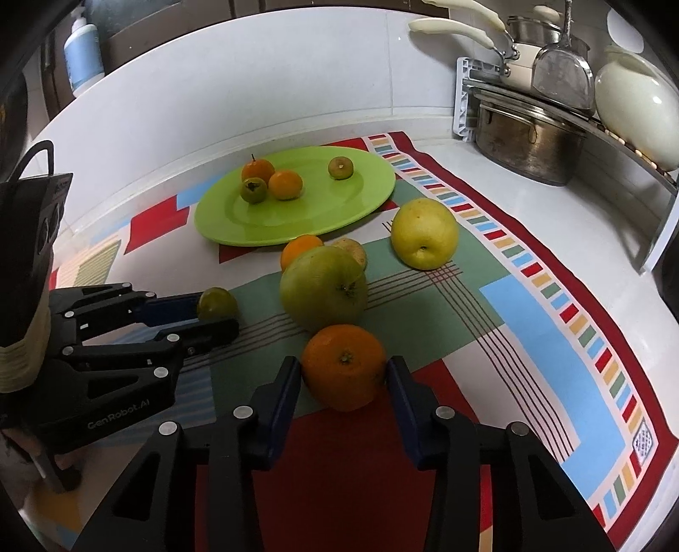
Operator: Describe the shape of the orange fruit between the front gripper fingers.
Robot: It is round and slightly flattened, like a ball.
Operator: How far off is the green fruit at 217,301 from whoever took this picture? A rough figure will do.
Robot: It's about 156 mm away.
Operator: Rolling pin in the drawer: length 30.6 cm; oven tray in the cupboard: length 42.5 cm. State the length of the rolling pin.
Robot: 30.6 cm
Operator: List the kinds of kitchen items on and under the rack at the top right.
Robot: Pots and a metal turner
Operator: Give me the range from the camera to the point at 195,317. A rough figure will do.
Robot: Somewhere near 165 mm.
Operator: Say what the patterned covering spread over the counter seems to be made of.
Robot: Fabric
